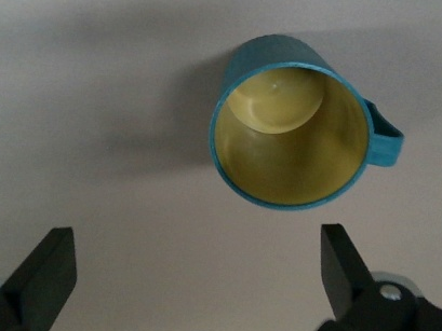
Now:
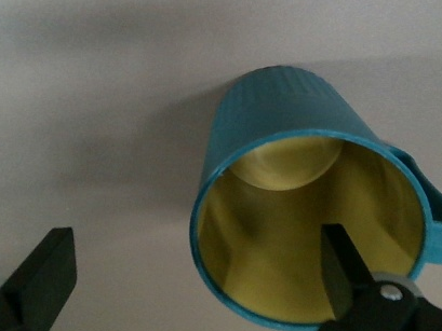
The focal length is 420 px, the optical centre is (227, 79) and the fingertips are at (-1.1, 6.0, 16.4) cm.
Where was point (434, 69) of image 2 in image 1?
[394, 38]
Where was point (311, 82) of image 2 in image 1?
[297, 44]
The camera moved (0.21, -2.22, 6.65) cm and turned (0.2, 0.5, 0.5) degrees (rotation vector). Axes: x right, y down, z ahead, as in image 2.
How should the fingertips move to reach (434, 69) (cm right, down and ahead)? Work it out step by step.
Match in image 1: (394, 38)
Lens distortion: small
With the camera's turn undone = (394, 38) rotated by (-0.2, -0.5, -0.5) degrees = (389, 38)
Disparity in x = 389 − 434 = -45 px
Pixels from centre = 389 − 227 = 162 px
Depth = (focal length × move right − pixels from centre × move ahead) ÷ disparity = (420 × 0.21 − 162 × 6.65) ÷ (-45) = (88.2 − 1077.3) ÷ (-45) = -989.1 ÷ (-45) = 22.0 cm
Right of the camera ≈ 11.0 cm
Down from the camera ≈ -0.5 cm
From the fingertips = (right, down, depth) − fingertips = (11.0, -0.5, 22.0) − (-1.1, 6.0, 16.4) = (12.1, -6.5, 5.6) cm
Between the fingers? no
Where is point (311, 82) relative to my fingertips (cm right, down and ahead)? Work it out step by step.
Match in image 1: (297, 44)
Lens distortion: small
With the camera's turn undone = (297, 44) rotated by (-0.2, -0.5, -0.5) degrees = (293, 45)
Disparity in y = 45 − 82 = -37 px
Pixels from centre = 45 − 79 = -34 px
Depth = (focal length × move down − pixels from centre × move ahead) ÷ disparity = (420 × (-2.22) − (-34) × 6.65) ÷ (-37) = (-932.4 − (-226.1)) ÷ (-37) = -706.3 ÷ (-37) = 19.1 cm
Right of the camera = (x − centre x) × depth ÷ focal length = (311 − 227) × 19.1 ÷ 420 = 3.8 cm
Down from the camera = (y − centre y) × depth ÷ focal length = (82 − 79) × 19.1 ÷ 420 = 0.1 cm
From the fingertips = (right, down, depth) − fingertips = (3.8, 0.1, 19.1) − (-1.1, 6.0, 16.4) = (4.9, -5.9, 2.7) cm
Between the fingers? no
